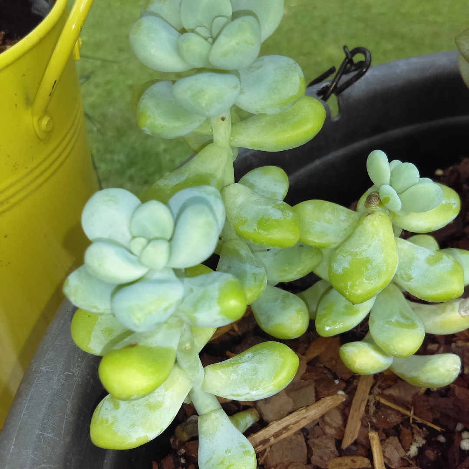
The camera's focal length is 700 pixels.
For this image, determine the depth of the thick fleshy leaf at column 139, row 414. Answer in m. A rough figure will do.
approximately 0.23 m
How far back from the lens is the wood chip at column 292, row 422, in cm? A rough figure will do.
approximately 29 cm
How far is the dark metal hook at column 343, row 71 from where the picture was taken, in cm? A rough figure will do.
approximately 32 cm
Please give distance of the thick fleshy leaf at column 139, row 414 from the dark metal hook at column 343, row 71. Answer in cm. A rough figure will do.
approximately 18 cm
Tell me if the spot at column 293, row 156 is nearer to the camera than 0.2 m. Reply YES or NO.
NO
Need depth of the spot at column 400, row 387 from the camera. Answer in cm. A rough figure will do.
approximately 30 cm
